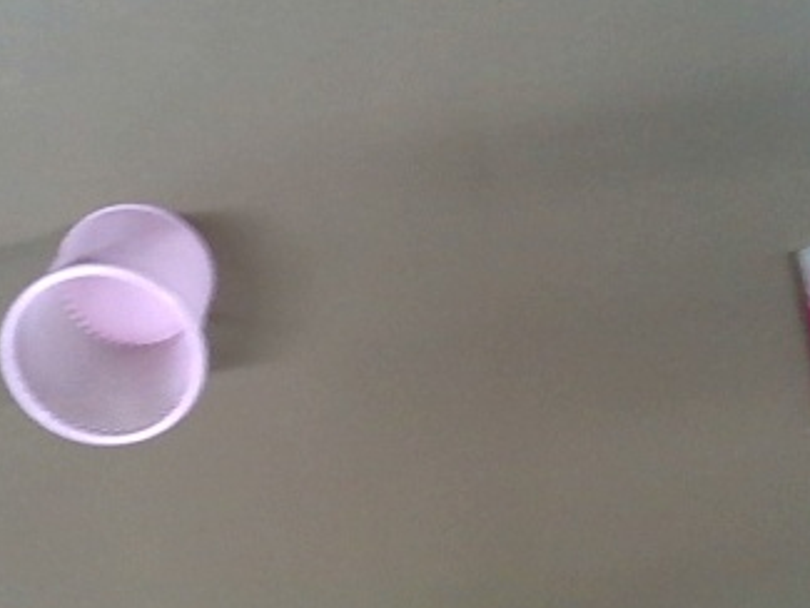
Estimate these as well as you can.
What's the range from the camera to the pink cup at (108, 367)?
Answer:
50.9 cm or so.
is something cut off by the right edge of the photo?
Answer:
yes, a small bit of something
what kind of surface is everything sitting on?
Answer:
it's a plain, smooth-looking grayish-brown surface.
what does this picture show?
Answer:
a pink mesh-like cup or holder stands on a plain grayish-brown surface, with a bit of something red and white poking in at the right edge.
